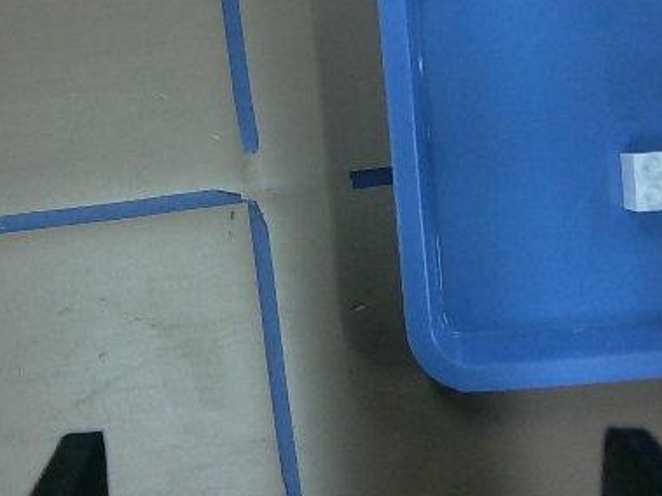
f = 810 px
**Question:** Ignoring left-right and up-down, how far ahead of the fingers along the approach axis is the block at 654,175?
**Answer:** Around 28.5 cm

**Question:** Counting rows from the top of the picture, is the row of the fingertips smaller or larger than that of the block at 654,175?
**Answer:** Larger

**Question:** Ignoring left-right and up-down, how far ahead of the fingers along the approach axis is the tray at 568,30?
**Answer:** Around 31.1 cm

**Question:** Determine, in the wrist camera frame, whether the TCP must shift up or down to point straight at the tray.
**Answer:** Up

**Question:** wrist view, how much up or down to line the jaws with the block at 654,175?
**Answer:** Up by 1.2 cm

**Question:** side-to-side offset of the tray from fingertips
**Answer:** Right by 14.3 cm

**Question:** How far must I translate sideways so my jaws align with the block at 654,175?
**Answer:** Right by 18.3 cm

